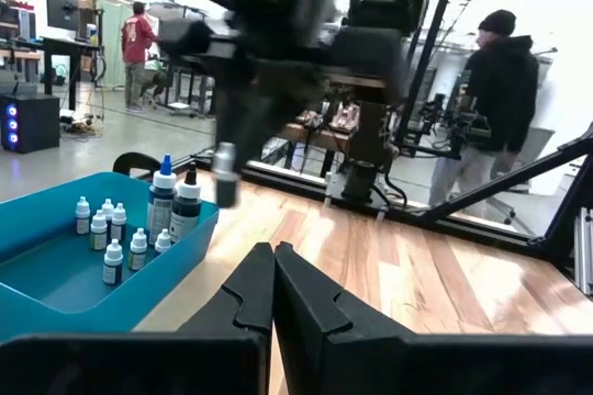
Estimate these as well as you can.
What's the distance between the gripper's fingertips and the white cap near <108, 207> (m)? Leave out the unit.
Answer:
0.393
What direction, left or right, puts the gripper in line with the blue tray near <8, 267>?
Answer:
left
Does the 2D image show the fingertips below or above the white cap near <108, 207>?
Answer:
below
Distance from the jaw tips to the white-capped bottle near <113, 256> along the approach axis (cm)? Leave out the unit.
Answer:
23.6
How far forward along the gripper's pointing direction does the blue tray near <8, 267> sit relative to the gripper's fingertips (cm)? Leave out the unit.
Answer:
23.4
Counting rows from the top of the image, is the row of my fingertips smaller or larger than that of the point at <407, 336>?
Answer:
smaller
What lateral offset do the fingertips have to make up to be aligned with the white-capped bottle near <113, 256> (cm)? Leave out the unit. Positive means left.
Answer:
14.9
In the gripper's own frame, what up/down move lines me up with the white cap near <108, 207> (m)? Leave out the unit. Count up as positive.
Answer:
-0.109
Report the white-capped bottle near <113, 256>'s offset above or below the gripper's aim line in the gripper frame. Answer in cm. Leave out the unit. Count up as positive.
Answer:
-12.8
